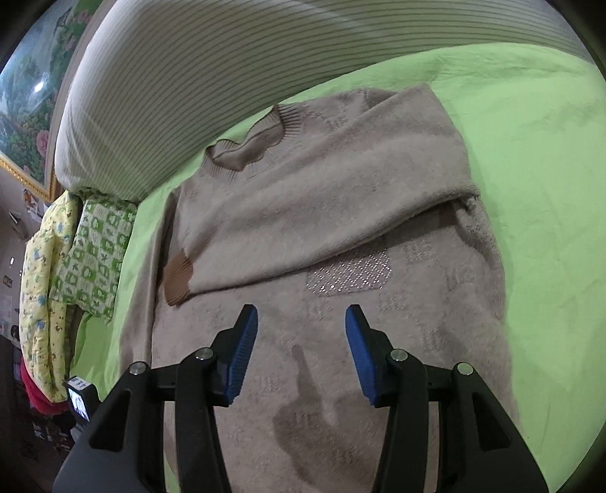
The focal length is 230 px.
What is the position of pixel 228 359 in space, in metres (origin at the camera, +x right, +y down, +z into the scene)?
(-0.027, 0.041, 0.079)

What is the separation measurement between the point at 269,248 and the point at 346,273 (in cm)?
8.3

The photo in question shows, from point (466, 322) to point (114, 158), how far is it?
0.582 metres

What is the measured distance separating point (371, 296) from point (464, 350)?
0.279 ft

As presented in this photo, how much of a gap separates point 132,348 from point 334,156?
427mm

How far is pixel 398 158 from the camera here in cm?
18.6

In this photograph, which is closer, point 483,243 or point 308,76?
point 483,243

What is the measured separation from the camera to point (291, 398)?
0.161 m

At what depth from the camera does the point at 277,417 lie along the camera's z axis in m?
0.158

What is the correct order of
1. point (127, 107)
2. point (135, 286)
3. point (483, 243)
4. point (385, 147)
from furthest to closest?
point (135, 286) → point (127, 107) → point (385, 147) → point (483, 243)

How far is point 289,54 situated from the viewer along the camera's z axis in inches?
8.89

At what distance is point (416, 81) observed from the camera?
21.0 cm

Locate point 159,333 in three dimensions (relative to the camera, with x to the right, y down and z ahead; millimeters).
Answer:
(-223, 128, 301)

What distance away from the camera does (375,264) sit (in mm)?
180

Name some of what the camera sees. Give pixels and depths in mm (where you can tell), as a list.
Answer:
- green bed sheet (530, 132)
- grey striped cushion (265, 57): 228 mm
- beige knit sweater (340, 212): 201 mm

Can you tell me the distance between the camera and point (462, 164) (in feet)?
0.492

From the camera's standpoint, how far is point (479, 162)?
6.14 inches

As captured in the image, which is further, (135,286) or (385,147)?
(135,286)
